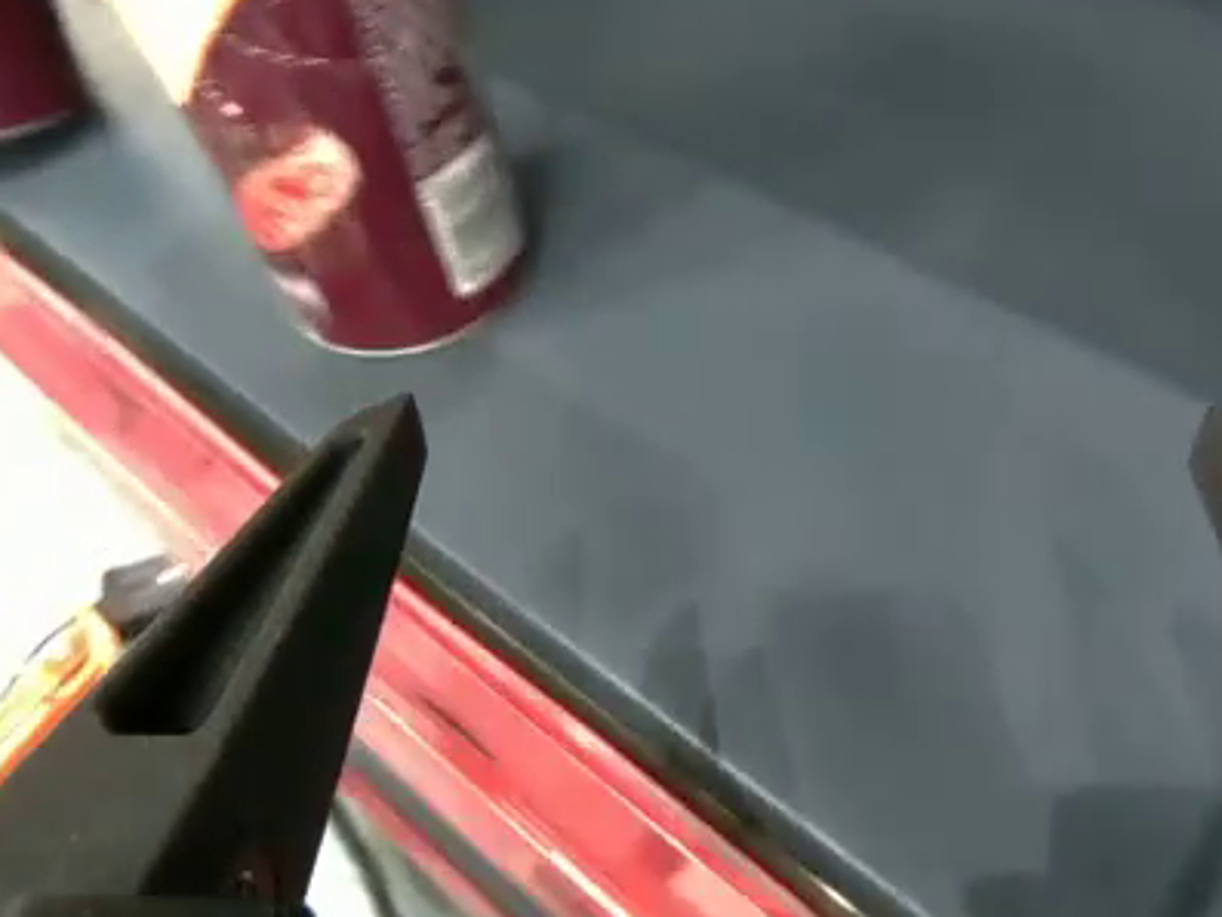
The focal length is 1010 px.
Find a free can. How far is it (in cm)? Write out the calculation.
Position in the image: (364, 140)
Edges: (207, 154), (456, 12)
Size in the image = sqrt((456 - 207)^2 + (154 - 12)^2) = 287 px
Actual size ≈ 6.0 cm
Distance from the camera = focal length * actual size / size in the image = 1010 * 6.0 / 287 = 21.1 cm
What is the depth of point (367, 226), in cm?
22.3
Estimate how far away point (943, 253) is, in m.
0.273
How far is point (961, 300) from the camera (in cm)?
26.3
